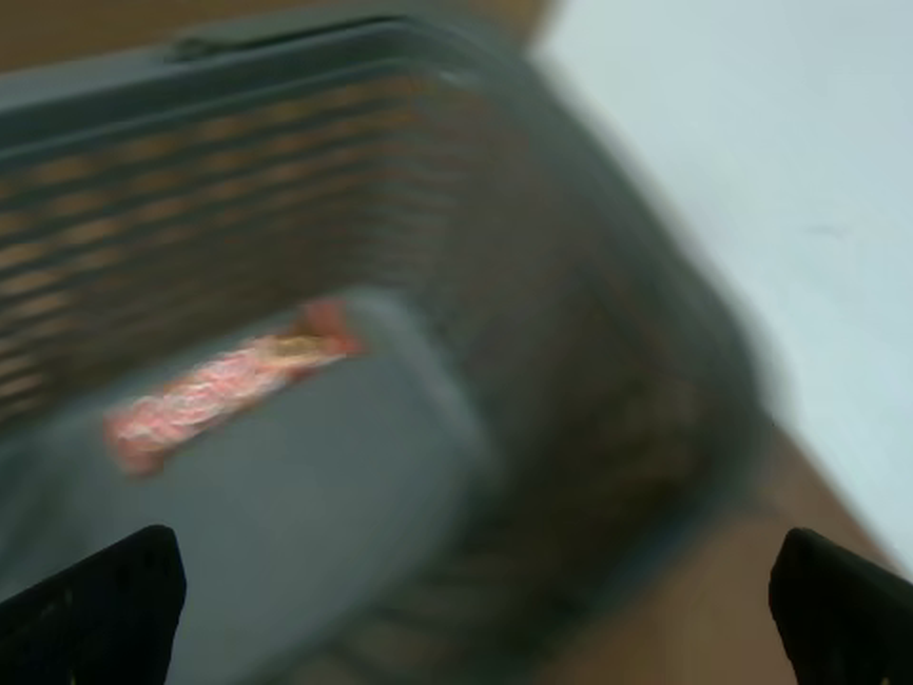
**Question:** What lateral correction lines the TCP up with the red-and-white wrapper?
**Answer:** left: 167 millimetres

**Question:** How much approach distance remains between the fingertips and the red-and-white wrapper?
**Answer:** roughly 328 millimetres

